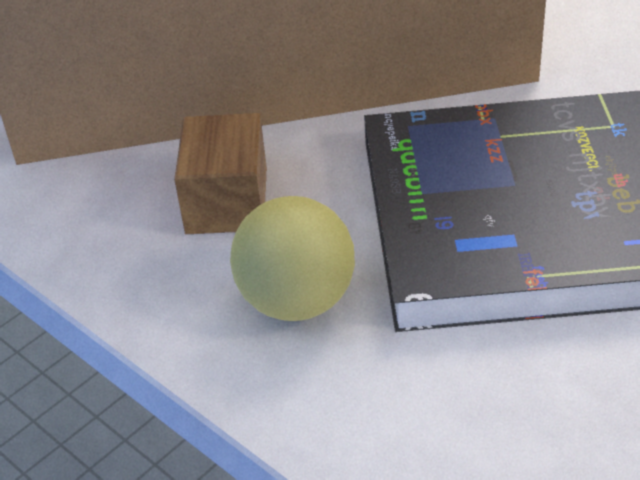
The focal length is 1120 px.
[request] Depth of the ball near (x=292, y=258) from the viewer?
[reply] about 481 millimetres
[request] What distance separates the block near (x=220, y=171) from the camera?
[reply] about 542 millimetres
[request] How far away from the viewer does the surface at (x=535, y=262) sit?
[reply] about 510 millimetres
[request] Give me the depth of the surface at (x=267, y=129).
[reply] about 629 millimetres
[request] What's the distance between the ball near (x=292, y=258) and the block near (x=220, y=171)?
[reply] about 82 millimetres
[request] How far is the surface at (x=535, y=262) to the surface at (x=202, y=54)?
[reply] about 211 millimetres
